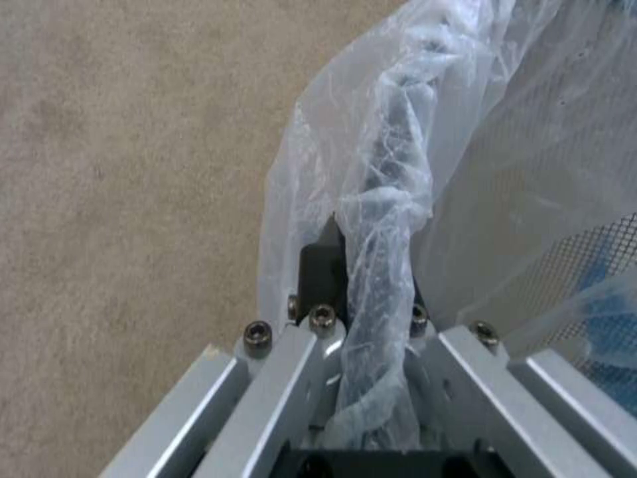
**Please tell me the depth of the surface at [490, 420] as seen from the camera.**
Estimated at 7.1 cm.

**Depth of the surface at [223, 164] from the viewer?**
Maybe 41.7 cm.

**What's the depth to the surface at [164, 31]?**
I'd say 48.7 cm.

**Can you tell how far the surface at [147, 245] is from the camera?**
Approximately 37.4 cm.

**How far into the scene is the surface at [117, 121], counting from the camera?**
Depth: 42.8 cm.

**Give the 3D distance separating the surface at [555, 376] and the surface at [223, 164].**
They're about 39.9 cm apart.

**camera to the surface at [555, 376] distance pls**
7.5 cm or so.

